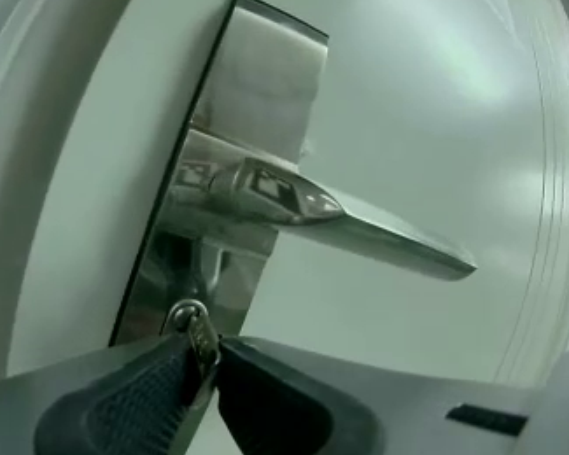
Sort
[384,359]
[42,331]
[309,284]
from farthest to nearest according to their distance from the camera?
[384,359]
[309,284]
[42,331]

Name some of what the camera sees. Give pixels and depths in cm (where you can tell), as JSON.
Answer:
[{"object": "white door", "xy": [424, 81], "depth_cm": 20.7}, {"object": "key", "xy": [193, 329]}, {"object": "handle", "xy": [337, 217]}]

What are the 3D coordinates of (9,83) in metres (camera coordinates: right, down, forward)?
(-0.186, -0.105, 0.104)

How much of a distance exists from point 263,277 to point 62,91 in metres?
0.185

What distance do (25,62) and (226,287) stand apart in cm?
21.4

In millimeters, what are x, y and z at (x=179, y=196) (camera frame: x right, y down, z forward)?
(-49, -14, 117)

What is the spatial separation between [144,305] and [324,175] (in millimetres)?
129

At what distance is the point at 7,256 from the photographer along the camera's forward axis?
118mm

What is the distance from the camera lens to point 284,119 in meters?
0.141

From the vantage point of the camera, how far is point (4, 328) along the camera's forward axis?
119 mm

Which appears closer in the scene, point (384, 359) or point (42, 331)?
point (42, 331)

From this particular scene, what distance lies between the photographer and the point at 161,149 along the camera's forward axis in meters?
0.120

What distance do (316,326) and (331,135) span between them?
0.123m

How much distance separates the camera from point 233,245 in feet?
0.439

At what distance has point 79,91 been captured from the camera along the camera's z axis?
0.128 meters

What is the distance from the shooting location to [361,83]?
17.8 centimetres

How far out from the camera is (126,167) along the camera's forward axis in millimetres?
114

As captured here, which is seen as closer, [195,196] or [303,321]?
[195,196]
